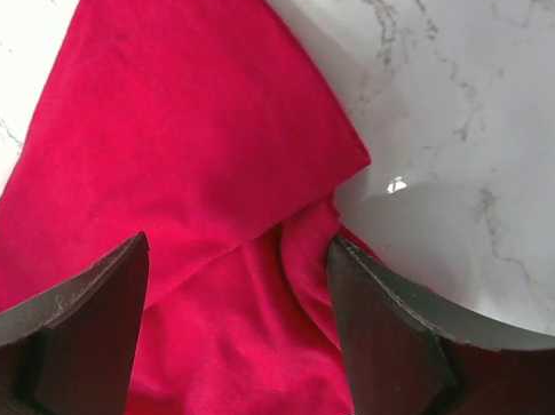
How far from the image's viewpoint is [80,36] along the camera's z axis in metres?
0.178

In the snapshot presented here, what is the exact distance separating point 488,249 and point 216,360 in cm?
11.4

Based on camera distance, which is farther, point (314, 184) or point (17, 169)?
point (17, 169)

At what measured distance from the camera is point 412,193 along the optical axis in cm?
13.7

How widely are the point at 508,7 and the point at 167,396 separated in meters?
0.225

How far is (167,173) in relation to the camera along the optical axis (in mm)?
179

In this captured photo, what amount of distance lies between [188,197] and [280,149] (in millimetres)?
47

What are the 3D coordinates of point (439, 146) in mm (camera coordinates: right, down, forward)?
(45, -17, 128)

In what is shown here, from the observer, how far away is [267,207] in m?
0.155

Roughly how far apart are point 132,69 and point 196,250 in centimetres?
7.6

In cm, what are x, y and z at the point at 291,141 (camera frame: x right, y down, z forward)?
(0.4, -2.1, 14.4)

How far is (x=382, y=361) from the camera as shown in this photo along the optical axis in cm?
9.5

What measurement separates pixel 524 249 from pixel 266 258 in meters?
0.080

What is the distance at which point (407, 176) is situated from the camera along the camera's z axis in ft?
0.446

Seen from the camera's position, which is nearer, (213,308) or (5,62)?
(213,308)

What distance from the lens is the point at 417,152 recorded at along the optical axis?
0.132 m

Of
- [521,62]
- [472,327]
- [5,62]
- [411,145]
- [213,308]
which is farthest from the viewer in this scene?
[5,62]

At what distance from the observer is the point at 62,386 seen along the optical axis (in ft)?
0.252

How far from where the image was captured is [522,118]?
0.376 ft

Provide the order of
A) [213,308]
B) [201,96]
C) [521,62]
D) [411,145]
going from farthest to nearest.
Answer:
[213,308] > [201,96] > [411,145] > [521,62]

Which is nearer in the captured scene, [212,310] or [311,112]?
[311,112]

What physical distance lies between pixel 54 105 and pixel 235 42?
0.111 m

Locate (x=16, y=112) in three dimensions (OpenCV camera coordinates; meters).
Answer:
(-0.146, -0.053, 0.237)
